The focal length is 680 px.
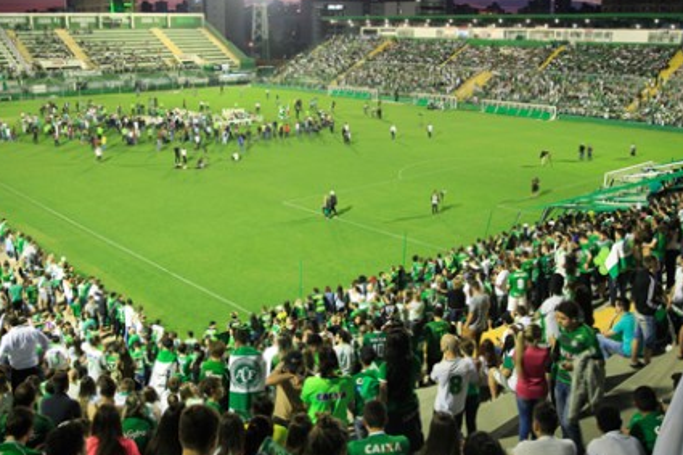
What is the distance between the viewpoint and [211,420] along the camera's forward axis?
425cm

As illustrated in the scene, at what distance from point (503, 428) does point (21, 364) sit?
21.3 ft

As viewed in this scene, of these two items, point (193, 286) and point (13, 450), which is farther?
point (193, 286)

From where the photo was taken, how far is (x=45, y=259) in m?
22.3

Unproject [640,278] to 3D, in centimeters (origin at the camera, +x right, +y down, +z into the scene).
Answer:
(429, 73, 1002)

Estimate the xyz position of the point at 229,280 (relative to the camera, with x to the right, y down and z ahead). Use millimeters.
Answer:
(-3586, 1677, 21559)

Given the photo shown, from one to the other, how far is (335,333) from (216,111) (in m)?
49.8

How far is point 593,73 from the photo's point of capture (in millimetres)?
67454

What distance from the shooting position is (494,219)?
28452 millimetres

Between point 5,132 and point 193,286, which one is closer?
point 193,286

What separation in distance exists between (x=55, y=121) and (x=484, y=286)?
131ft

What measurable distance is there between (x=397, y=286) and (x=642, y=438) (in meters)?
12.2

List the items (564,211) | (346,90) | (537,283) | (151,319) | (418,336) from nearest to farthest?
(418,336), (537,283), (151,319), (564,211), (346,90)

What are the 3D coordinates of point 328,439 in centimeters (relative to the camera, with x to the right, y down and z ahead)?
(-8, 127, 416)

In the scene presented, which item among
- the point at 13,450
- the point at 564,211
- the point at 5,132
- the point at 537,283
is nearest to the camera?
the point at 13,450

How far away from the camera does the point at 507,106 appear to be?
62891 mm

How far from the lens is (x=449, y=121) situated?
5669 cm

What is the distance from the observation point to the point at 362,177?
35587mm

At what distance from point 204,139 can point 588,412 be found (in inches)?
1521

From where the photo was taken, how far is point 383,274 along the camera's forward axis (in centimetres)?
2027

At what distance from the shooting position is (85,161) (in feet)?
127

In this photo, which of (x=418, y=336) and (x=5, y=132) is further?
(x=5, y=132)

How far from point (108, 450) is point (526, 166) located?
120 feet
